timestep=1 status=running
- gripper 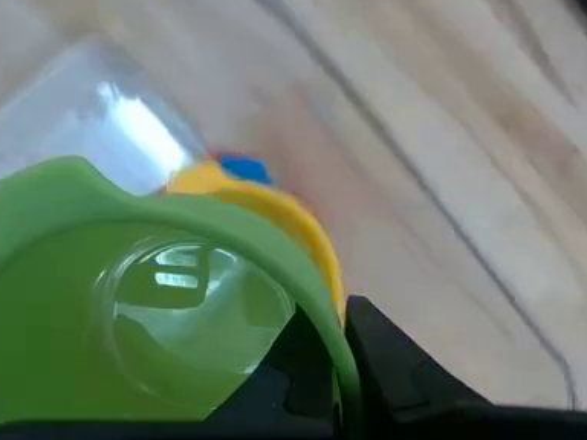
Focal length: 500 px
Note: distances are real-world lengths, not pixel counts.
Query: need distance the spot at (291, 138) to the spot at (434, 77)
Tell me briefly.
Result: Just about 3 inches.
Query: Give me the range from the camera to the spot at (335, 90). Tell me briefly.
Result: Maybe 10 inches.
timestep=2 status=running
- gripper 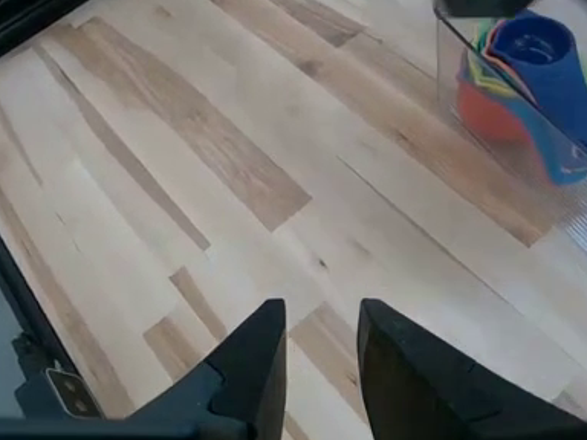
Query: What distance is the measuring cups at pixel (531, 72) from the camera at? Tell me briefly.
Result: Somewhere near 14 inches.
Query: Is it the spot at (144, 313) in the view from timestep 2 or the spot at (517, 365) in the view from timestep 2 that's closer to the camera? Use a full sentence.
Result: That would be the spot at (517, 365) in the view from timestep 2.
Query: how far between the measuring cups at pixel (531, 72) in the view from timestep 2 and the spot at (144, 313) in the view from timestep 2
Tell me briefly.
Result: Close to 13 inches.
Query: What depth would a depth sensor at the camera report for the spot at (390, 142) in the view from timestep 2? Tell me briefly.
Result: Estimated at 17 inches.
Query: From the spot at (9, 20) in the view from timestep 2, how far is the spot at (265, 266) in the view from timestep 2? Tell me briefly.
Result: 18 inches
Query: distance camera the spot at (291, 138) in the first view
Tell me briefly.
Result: Depth: 9 inches.
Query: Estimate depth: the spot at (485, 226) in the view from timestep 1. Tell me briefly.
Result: Around 11 inches.
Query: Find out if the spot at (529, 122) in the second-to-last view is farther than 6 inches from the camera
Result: yes
